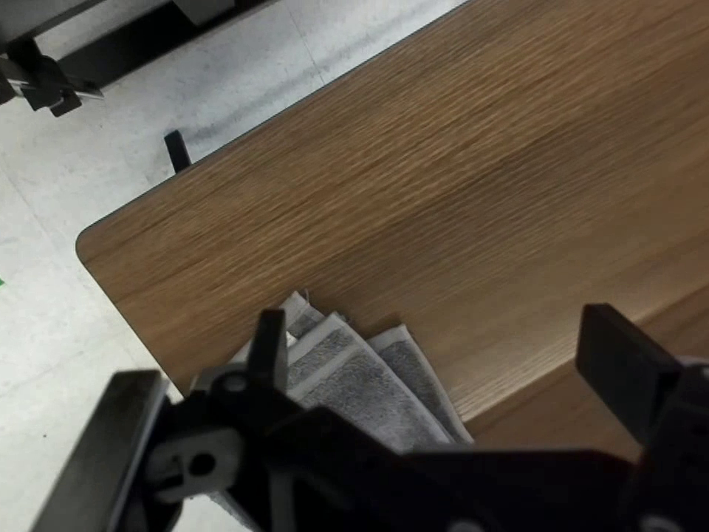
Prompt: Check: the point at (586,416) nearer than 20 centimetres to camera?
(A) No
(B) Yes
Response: (A) No

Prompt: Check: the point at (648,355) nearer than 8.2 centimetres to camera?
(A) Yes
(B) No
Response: (B) No

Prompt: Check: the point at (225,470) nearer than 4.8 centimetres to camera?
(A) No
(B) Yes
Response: (A) No

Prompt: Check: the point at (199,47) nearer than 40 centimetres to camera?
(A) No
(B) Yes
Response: (A) No

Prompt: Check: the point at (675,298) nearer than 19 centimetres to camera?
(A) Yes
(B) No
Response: (B) No

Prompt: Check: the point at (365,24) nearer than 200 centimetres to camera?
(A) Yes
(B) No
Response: (A) Yes

